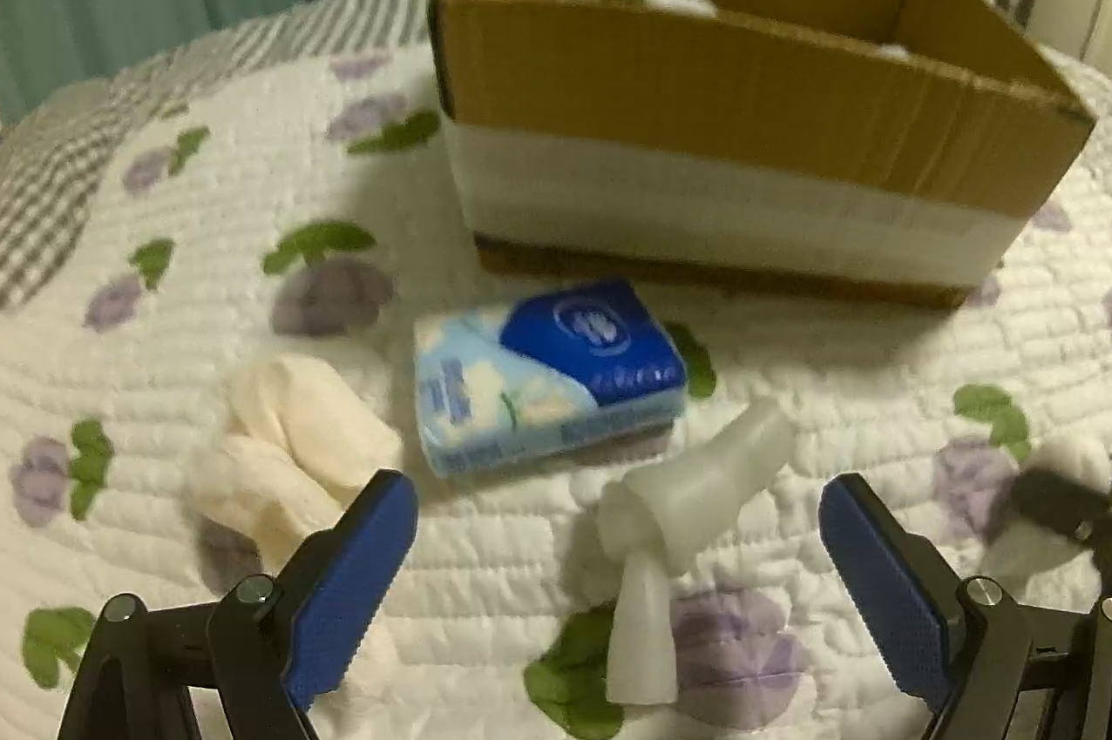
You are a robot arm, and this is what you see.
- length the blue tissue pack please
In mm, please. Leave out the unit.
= 72
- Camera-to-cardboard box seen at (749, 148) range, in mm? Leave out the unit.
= 140
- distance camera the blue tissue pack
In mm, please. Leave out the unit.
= 141
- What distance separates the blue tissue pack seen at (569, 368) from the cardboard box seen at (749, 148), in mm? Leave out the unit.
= 78
